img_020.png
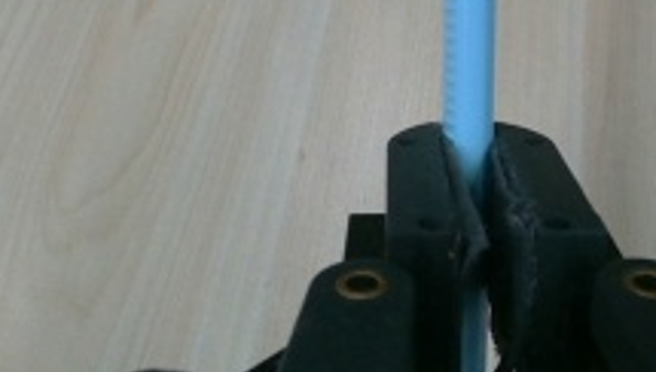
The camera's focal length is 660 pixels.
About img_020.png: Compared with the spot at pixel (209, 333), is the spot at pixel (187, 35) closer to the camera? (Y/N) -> N
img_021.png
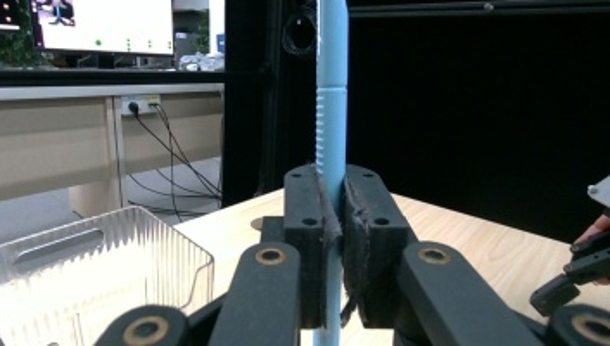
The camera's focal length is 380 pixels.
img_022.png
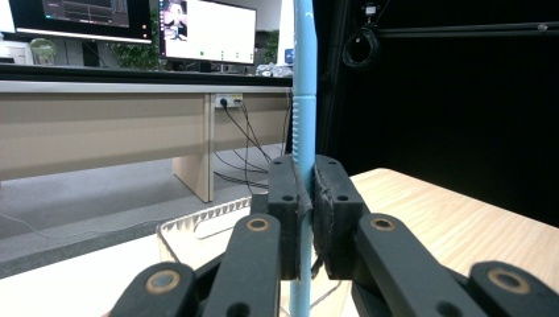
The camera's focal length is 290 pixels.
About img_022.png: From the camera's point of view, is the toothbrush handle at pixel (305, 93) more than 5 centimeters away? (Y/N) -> Y
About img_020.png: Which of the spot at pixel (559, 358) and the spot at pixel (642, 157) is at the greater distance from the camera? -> The spot at pixel (642, 157)
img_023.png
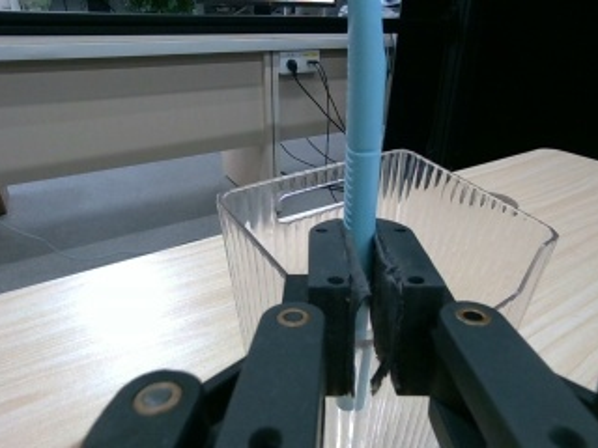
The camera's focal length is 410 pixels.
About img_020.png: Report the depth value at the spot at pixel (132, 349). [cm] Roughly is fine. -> 19 centimeters
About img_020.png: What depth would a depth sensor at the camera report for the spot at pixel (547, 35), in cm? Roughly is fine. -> 19 centimeters
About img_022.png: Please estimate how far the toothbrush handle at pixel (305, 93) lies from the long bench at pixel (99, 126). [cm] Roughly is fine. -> 140 centimeters
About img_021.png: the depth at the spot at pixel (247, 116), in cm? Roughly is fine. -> 145 centimeters
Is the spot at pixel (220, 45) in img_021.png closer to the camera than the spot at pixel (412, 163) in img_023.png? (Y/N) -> N
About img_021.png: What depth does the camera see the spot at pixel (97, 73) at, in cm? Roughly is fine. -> 100 centimeters
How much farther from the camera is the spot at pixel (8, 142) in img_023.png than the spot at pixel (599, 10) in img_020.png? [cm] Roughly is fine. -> 101 centimeters
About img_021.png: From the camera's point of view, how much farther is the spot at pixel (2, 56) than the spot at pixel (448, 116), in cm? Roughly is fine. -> 183 centimeters
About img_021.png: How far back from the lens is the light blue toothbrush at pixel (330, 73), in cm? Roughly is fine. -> 9 centimeters
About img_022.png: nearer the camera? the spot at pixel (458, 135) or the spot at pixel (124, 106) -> The spot at pixel (458, 135)
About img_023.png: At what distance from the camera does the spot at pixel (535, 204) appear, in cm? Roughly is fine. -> 42 centimeters
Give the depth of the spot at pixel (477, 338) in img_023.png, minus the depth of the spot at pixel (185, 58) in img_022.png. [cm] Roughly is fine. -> -155 centimeters
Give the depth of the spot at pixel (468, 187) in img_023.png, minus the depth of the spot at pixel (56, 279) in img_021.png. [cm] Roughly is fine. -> -5 centimeters
